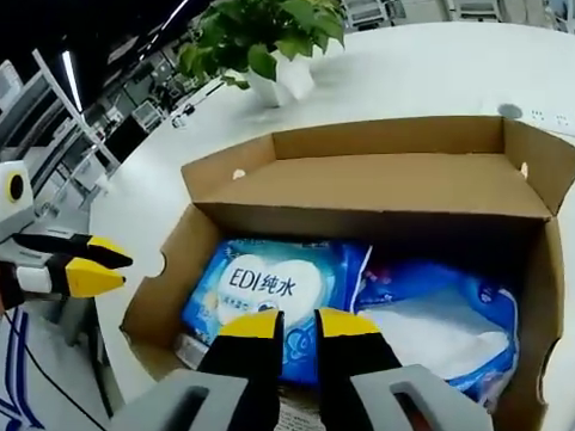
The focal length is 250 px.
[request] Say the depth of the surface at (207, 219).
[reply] 0.250 m
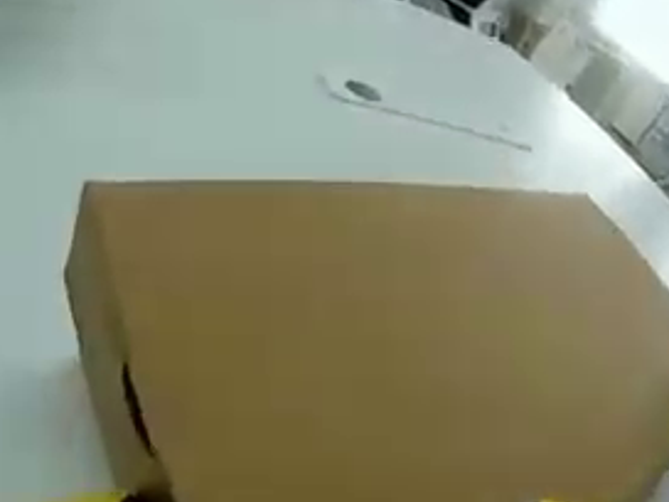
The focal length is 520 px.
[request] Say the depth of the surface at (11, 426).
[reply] 0.162 m
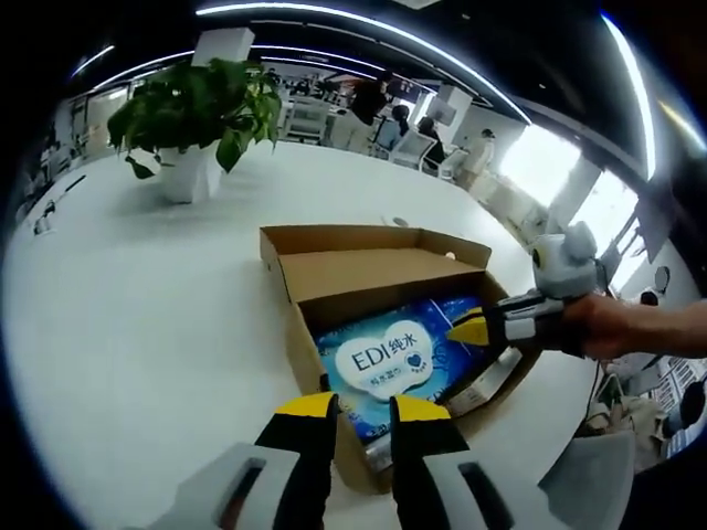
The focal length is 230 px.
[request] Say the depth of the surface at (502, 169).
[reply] 3.759 m
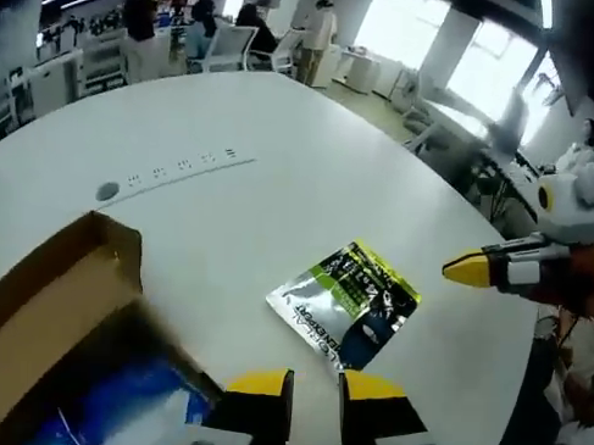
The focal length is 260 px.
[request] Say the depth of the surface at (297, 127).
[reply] 0.552 m
